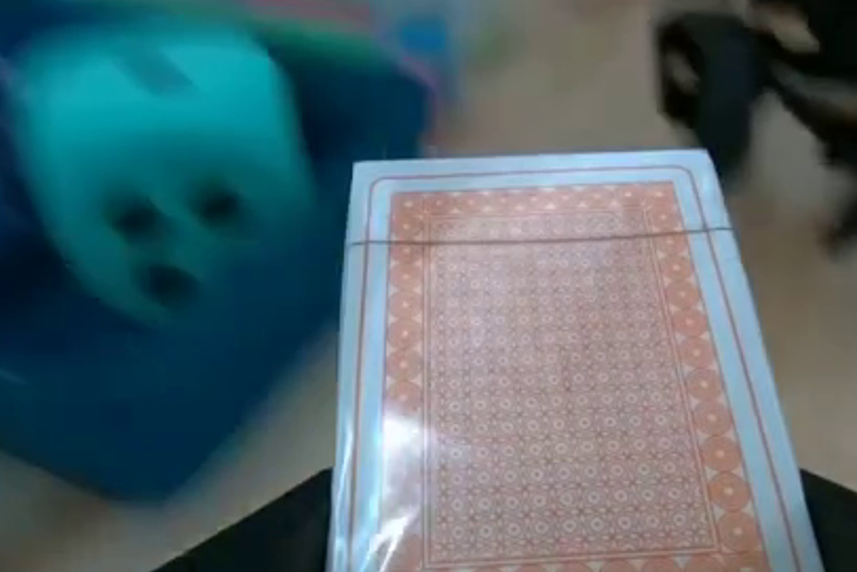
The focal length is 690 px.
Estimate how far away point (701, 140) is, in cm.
27.5
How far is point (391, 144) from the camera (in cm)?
25.5
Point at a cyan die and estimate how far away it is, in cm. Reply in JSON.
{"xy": [148, 163], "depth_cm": 20.6}
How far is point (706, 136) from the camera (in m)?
0.274
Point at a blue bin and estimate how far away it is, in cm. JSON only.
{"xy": [104, 427], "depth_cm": 16.9}
